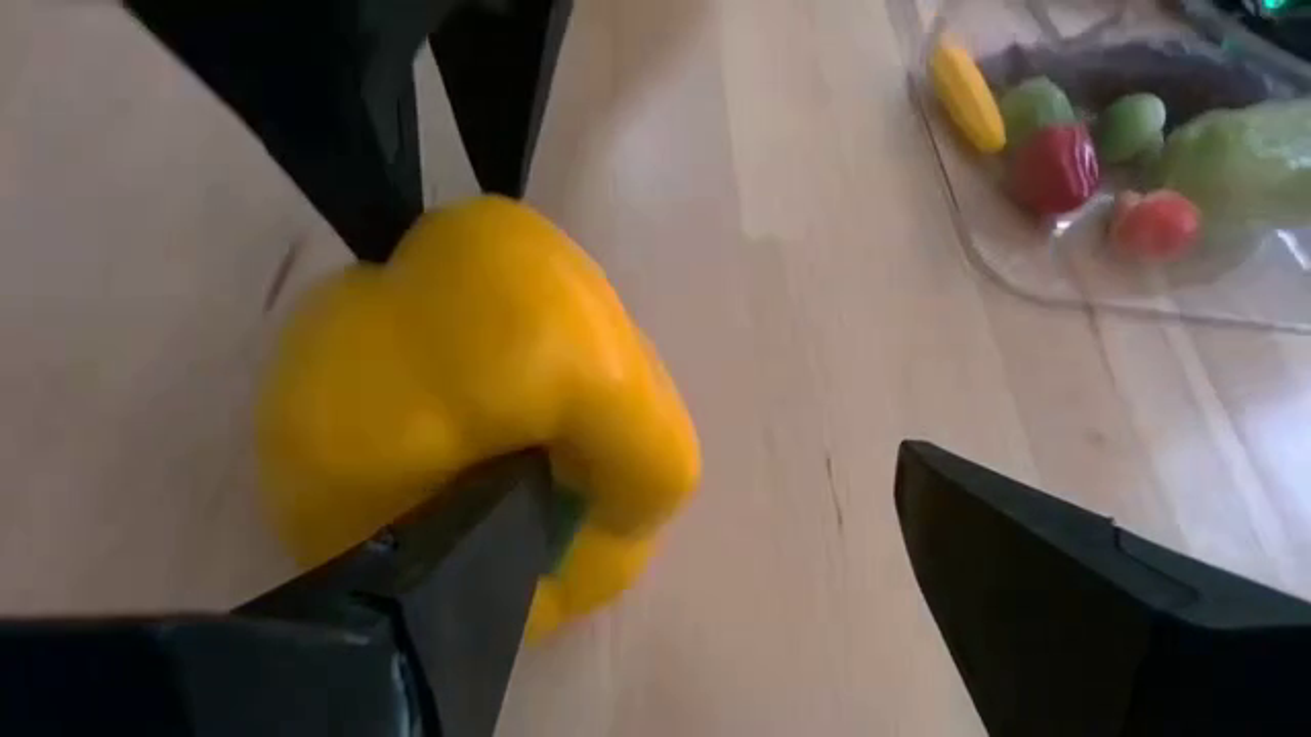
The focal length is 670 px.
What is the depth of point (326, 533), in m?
0.106
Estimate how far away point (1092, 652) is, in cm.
6.3
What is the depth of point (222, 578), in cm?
14.6
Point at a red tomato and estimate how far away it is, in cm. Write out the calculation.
Pixel: (1053, 175)
Endpoints: (1042, 132), (1062, 212)
Size in the image = √((1062 - 1042)² + (212 - 132)²) = 82 px
Actual size ≈ 3.3 cm
Distance from the camera = focal length × actual size / size in the image = 670 × 3.3 / 82 = 27.0 cm
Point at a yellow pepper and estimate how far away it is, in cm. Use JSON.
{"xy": [466, 355], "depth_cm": 9.9}
